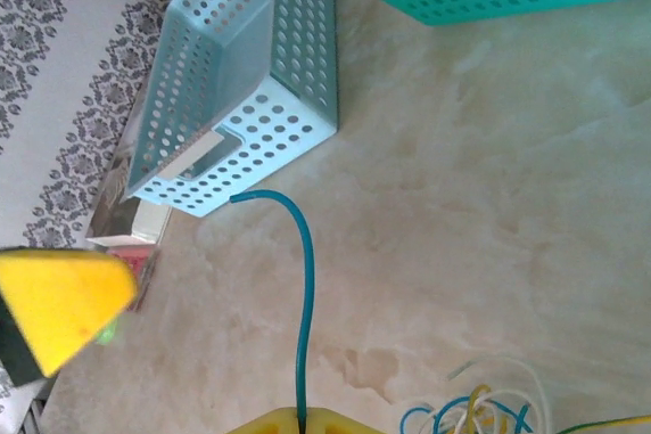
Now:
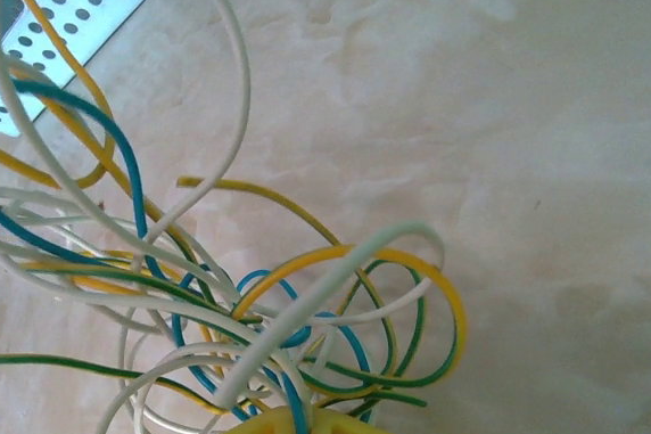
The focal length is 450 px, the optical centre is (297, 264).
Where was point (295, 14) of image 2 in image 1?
[486, 212]
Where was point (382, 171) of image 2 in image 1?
[567, 377]
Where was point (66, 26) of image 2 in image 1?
[266, 153]
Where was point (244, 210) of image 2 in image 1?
[443, 365]
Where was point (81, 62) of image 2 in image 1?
[269, 173]
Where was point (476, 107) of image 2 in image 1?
[647, 354]
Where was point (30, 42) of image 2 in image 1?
[236, 163]
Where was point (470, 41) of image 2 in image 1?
[643, 299]
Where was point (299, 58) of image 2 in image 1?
[491, 254]
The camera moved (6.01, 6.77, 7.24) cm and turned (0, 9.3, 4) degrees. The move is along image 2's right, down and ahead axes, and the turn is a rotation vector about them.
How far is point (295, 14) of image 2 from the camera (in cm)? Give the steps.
In image 1: (486, 212)
Lens distortion: small
Without the rotation = (486, 212) rotated by (0, -9.3, -4) degrees = (401, 205)
Shift in y = 205 - 14 = 191 px
Pixels from centre = 205 - 264 = -59 px
Depth = (focal length * move down - pixels from centre * move ahead) / shift = (450 * 6.77 - (-59) * 7.24) / 191 = (3046.5 - (-427.16)) / 191 = 3473.66 / 191 = 18.2 cm
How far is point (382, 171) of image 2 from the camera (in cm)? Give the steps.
In image 1: (567, 377)
Lens distortion: small
Without the rotation = (567, 377) rotated by (0, -9.3, -4) degrees = (482, 353)
Shift in y = 353 - 171 = 182 px
Pixels from centre = 353 - 264 = 89 px
Depth = (focal length * move down - pixels from centre * move ahead) / shift = (450 * 6.77 - 89 * 7.24) / 182 = (3046.5 - 644.36) / 182 = 2402.14 / 182 = 13.2 cm
